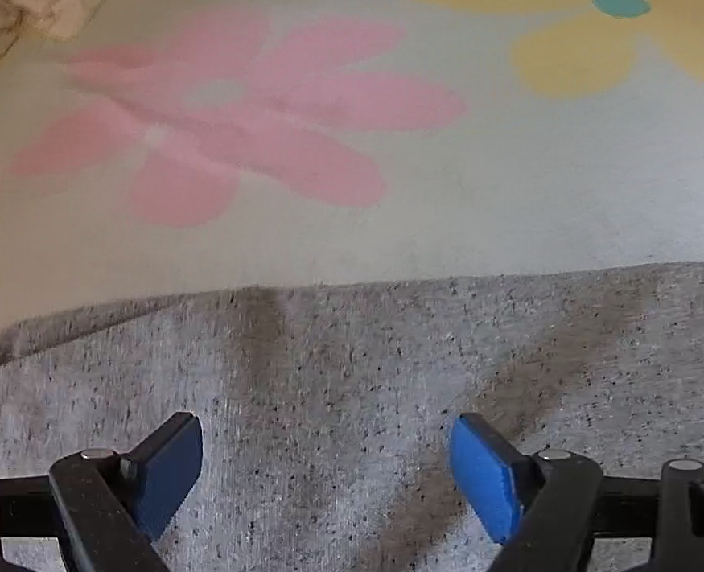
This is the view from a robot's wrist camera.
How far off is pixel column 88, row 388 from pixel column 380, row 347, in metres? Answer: Best guess: 0.125 m.
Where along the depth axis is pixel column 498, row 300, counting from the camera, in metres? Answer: The camera is 0.250 m from pixel column 498, row 300.
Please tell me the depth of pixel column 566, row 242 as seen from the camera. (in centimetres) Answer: Approximately 28.2 cm.
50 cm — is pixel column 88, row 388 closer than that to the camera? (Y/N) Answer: Y
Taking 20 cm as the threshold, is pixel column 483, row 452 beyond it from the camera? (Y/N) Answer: N
